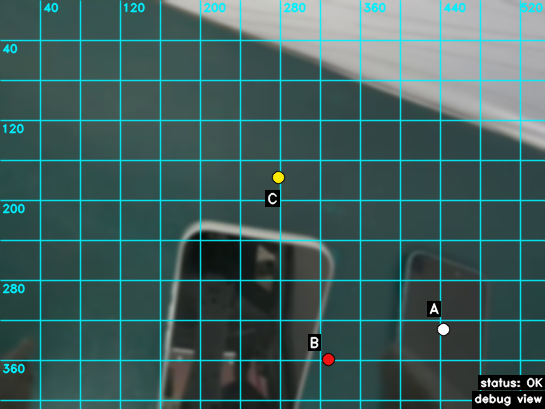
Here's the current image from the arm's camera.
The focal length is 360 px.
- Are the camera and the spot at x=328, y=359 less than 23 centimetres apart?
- no
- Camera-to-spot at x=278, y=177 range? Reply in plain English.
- In camera coordinates, the spot at x=278, y=177 has a depth of 34.8 centimetres.
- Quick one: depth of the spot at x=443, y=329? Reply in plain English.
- From where the picture was taken, the spot at x=443, y=329 is about 34.4 centimetres away.
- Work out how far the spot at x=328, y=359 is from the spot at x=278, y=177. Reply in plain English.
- The distance from the spot at x=328, y=359 to the spot at x=278, y=177 is 15.0 centimetres.
